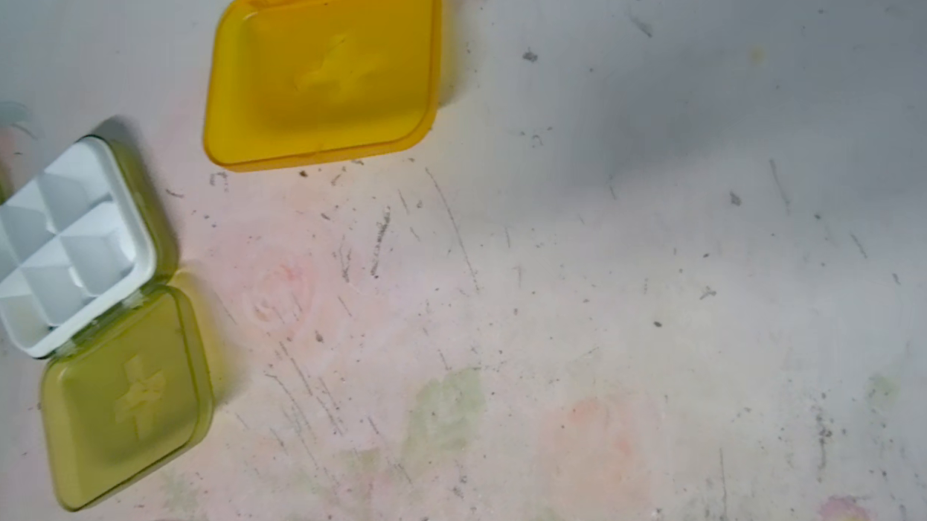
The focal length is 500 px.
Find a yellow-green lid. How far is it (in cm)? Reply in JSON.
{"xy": [127, 394], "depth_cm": 23.3}
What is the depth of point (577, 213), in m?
0.19
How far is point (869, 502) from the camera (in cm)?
17.4
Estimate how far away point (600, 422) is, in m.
0.19
